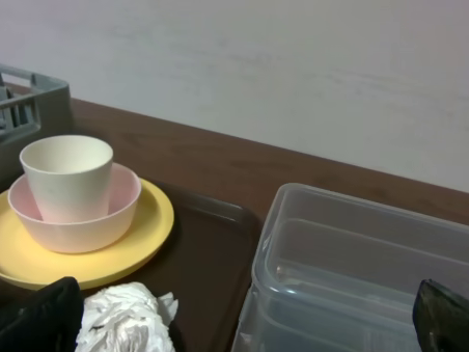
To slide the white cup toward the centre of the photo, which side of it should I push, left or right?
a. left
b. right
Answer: a
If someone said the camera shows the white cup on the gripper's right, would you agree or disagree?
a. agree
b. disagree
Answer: b
